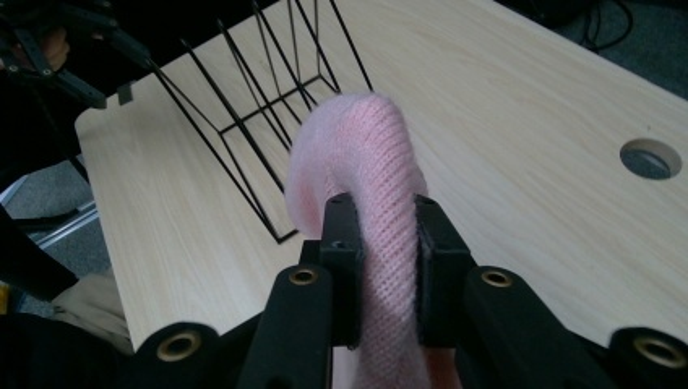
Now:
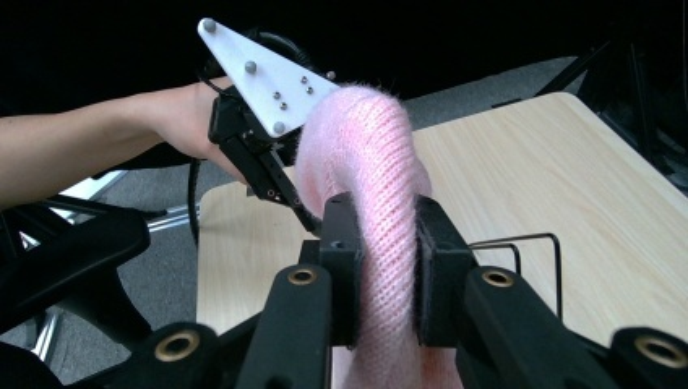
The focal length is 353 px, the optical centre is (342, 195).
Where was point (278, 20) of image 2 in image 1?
out of view
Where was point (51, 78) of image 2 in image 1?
out of view
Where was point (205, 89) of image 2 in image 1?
out of view
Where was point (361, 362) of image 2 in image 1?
moved
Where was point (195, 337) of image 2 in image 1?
on the gripper
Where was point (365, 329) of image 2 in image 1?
moved
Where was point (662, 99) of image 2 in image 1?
out of view
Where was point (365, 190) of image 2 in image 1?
moved
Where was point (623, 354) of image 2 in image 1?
on the gripper
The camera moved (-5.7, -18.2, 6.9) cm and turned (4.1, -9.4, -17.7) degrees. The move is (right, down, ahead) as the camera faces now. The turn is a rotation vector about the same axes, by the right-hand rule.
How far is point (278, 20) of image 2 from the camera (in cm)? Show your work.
Same point in image 1: out of view, so can't triangulate
Depth by eye ≈ 101.2 cm
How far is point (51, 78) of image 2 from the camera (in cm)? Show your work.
Same point in image 1: out of view, so can't triangulate
Depth by eye ≈ 90.2 cm
